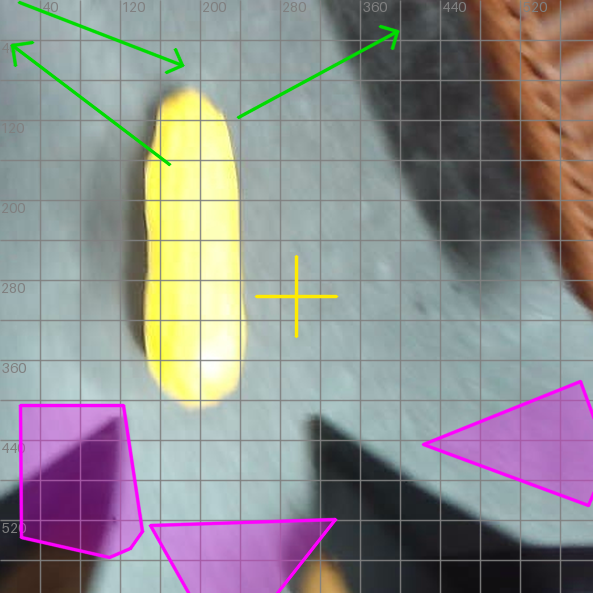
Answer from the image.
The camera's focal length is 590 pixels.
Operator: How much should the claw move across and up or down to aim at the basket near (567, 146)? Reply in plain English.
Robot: Approximately 15.0 cm to the right and 5.0 cm up.
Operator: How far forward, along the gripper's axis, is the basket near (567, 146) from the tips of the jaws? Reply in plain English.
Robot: About 14.9 cm.
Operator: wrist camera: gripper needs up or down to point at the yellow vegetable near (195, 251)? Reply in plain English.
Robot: Direction: up.
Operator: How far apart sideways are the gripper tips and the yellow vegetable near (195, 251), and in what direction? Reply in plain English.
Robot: Something like 0.9 cm to the left.
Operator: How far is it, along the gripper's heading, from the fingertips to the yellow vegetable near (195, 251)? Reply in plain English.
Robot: I'd say 12.2 cm.
